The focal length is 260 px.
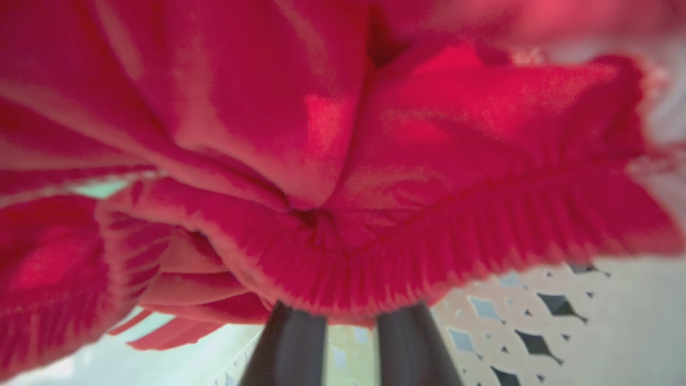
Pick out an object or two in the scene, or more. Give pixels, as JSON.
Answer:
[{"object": "clothing", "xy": [343, 134]}]

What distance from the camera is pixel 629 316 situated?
0.065 meters
